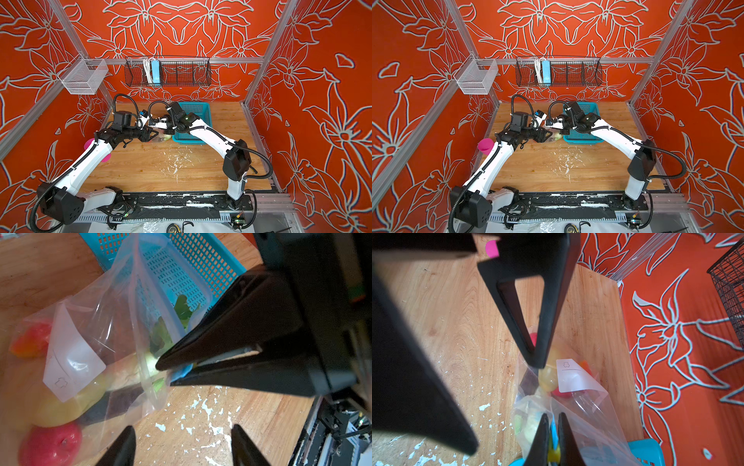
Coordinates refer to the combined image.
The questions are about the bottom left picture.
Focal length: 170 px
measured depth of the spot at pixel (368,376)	0.074 meters.
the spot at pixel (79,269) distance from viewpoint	0.363 meters.
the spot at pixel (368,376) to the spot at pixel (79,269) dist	0.463 meters.
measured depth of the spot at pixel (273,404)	0.406 meters.
